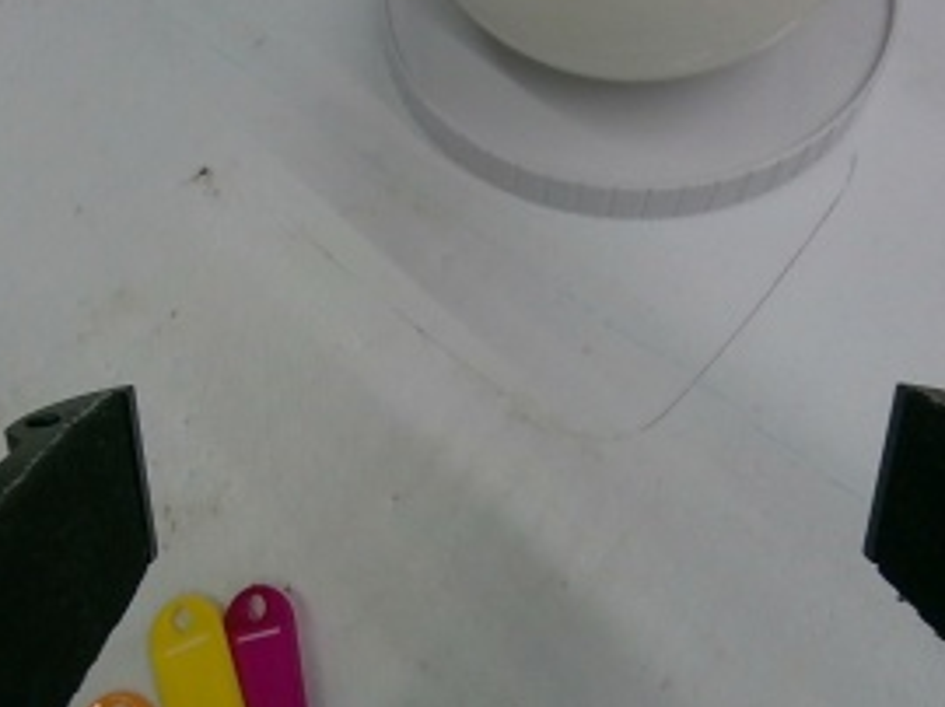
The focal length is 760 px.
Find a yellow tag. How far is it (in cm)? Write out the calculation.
Pixel: (201, 705)
Opposite edges: (158, 698), (237, 682)
Apparent size = sqrt((237 - 158)**2 + (698 - 682)**2) = 81 px
Real size ~ 2.1 cm
Distance from the camera = focal length * real size / apparent size = 760 * 2.1 / 81 = 19.7 cm
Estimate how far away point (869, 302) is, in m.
0.221
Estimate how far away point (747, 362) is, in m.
0.217
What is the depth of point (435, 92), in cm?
24.3
